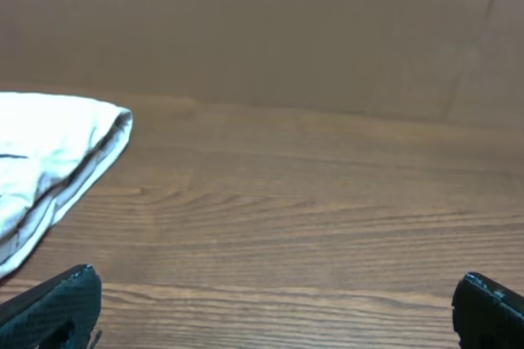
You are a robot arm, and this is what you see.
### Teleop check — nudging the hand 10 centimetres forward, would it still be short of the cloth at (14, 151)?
yes

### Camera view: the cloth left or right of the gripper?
left

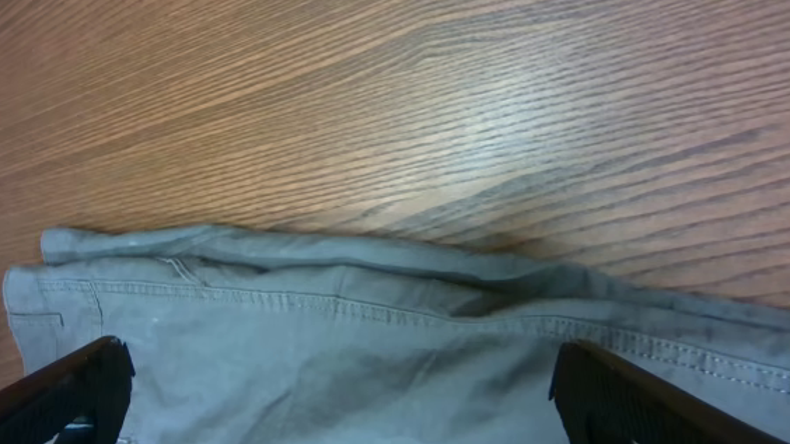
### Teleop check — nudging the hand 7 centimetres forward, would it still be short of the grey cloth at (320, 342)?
yes

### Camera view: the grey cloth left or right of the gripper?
left

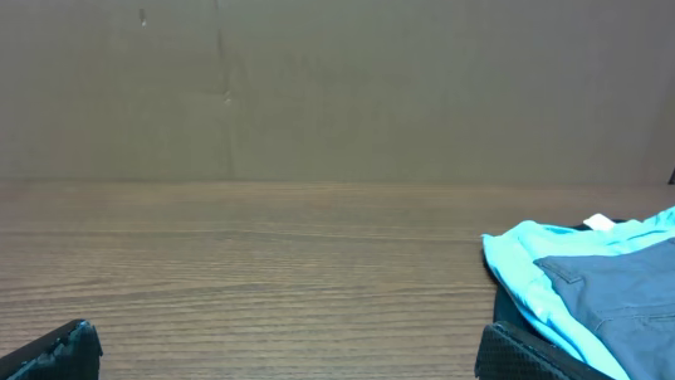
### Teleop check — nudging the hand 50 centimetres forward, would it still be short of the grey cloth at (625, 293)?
no

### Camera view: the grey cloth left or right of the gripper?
right

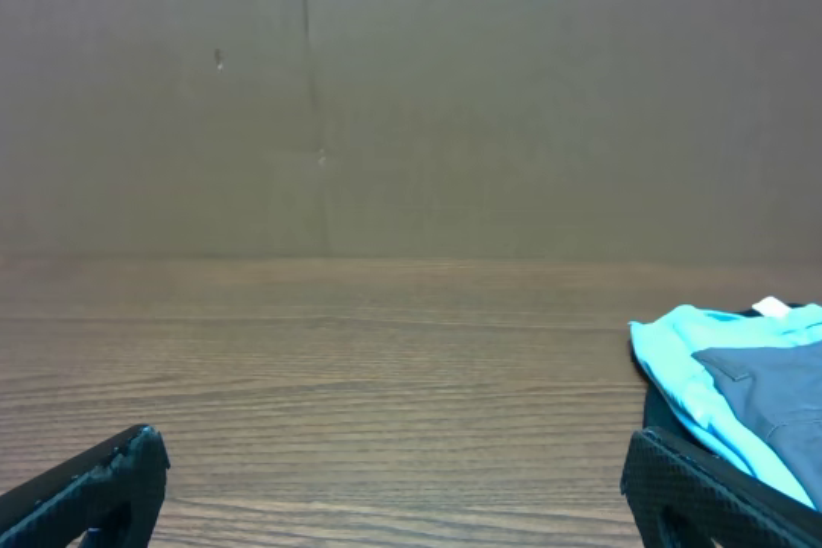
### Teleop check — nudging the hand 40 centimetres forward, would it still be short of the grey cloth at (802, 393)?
no

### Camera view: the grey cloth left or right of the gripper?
right

